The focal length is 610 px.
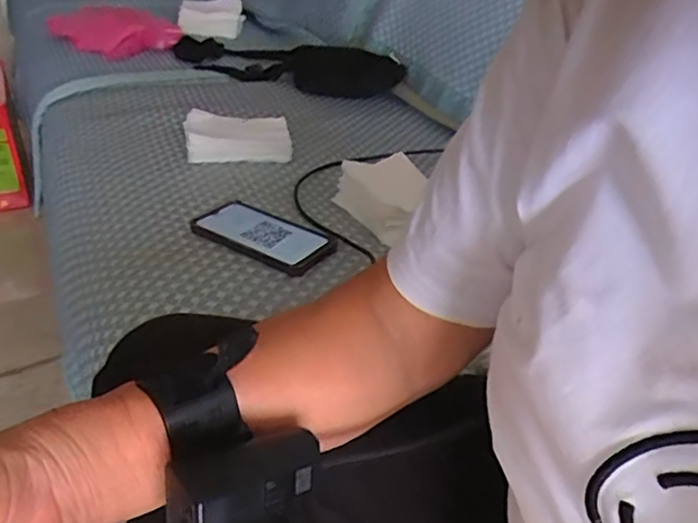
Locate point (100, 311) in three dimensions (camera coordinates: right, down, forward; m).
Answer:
(-0.255, 0.051, 0.621)

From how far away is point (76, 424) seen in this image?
0.251 metres

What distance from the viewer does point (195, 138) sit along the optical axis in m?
0.845

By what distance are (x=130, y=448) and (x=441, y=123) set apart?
836 mm

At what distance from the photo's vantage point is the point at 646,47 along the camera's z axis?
0.191 meters

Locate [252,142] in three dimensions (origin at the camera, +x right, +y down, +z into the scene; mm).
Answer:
(-142, -176, 892)

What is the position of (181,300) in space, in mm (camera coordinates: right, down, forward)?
(-164, 38, 591)

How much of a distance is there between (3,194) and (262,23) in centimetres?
80.5

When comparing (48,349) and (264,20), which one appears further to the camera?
(264,20)

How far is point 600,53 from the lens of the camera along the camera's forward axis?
8.28 inches

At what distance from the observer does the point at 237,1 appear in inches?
60.44

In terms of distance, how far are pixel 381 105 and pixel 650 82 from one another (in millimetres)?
918

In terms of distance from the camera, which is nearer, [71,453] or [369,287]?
[71,453]

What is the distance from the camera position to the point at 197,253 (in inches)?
26.07

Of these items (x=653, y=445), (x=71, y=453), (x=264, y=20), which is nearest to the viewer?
(x=653, y=445)

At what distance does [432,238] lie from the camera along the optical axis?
0.305 m

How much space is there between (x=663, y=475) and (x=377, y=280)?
190 mm

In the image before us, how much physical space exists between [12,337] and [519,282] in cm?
111.1

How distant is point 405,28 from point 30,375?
3.069ft

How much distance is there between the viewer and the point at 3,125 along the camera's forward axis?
1514 mm

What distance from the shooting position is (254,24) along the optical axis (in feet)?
4.938

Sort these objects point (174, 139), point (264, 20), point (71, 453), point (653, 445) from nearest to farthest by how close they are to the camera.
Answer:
point (653, 445), point (71, 453), point (174, 139), point (264, 20)

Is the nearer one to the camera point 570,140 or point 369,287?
point 570,140
